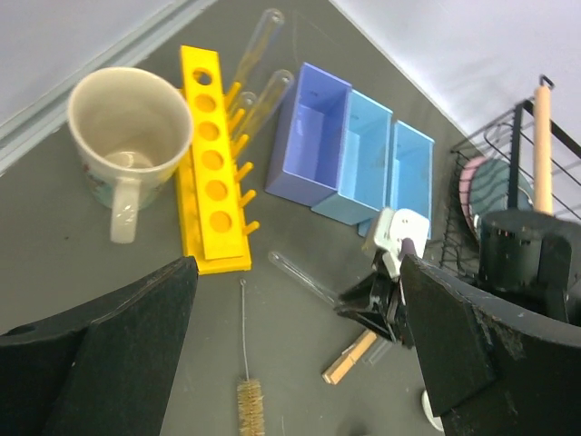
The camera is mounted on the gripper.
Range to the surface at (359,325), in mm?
approx. 484 mm
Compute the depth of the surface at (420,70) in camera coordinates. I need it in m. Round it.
approx. 0.70 m
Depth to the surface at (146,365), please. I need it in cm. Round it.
approx. 10 cm
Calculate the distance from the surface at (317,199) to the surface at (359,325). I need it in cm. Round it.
approx. 18 cm
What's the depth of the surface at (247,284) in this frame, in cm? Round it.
approx. 43 cm
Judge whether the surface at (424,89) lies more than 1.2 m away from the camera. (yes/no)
no
